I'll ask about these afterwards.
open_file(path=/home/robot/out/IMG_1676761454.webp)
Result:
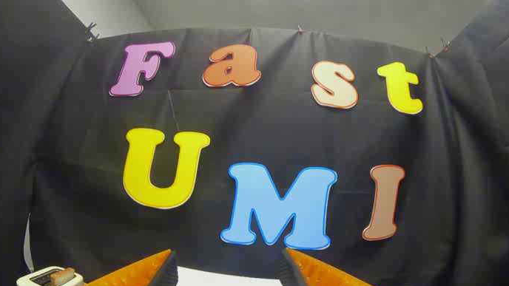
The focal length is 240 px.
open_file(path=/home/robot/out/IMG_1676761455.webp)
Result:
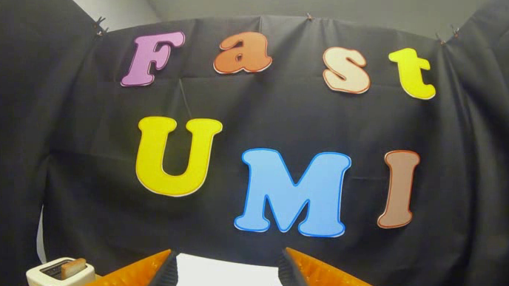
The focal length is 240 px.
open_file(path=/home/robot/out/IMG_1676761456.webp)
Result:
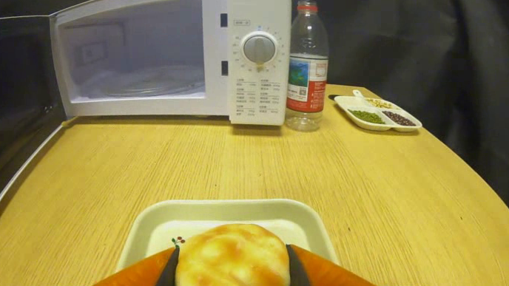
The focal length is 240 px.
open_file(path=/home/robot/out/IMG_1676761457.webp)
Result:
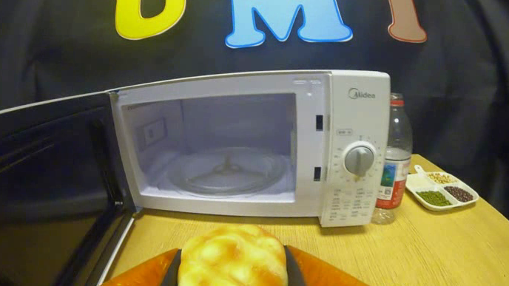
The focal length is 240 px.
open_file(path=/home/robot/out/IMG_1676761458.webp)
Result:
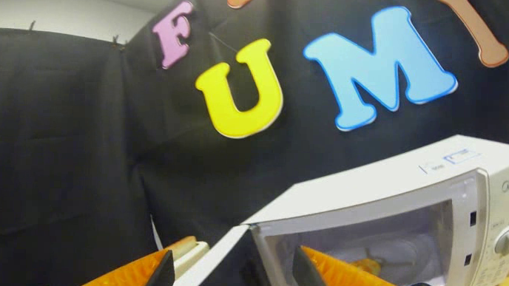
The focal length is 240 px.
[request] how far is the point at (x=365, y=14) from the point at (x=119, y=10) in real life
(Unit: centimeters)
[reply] approximately 214.8 cm
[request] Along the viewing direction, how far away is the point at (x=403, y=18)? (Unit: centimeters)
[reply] approximately 45.4 cm
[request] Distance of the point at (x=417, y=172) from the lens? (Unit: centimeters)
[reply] approximately 27.5 cm
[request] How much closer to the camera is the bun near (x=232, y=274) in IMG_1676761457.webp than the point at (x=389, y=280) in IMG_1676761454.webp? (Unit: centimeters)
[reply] 52.1 cm
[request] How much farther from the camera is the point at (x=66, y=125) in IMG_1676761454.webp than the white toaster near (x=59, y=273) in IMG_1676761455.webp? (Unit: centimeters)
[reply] 40.1 cm
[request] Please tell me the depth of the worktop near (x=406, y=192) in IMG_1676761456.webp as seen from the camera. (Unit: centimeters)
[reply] approximately 24.3 cm
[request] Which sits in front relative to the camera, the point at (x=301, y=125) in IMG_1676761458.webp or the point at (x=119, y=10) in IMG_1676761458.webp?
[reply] the point at (x=301, y=125) in IMG_1676761458.webp
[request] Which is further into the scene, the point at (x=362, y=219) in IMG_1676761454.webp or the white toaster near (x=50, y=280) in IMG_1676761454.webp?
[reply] the point at (x=362, y=219) in IMG_1676761454.webp
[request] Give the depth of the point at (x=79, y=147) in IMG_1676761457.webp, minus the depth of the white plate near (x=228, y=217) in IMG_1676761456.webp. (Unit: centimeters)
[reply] 4.8 cm
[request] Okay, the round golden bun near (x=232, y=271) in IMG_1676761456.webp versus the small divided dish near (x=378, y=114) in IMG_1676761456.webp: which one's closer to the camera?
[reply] the round golden bun
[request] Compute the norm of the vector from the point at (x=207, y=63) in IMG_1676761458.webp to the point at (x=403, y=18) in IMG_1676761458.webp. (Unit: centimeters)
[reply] approximately 65.6 cm
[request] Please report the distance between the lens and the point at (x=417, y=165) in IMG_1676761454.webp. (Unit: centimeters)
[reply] approximately 74.2 cm
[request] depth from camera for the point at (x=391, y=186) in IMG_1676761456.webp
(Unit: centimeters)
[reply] approximately 25.2 cm
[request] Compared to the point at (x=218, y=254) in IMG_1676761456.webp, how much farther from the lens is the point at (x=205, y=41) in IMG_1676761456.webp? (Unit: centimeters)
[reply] approximately 19.3 cm
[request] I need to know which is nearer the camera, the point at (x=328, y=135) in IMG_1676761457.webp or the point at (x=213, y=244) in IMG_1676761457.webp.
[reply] the point at (x=213, y=244) in IMG_1676761457.webp
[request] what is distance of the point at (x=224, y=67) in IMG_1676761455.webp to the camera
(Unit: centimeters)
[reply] approximately 87.0 cm
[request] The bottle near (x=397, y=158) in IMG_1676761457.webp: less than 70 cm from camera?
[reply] yes
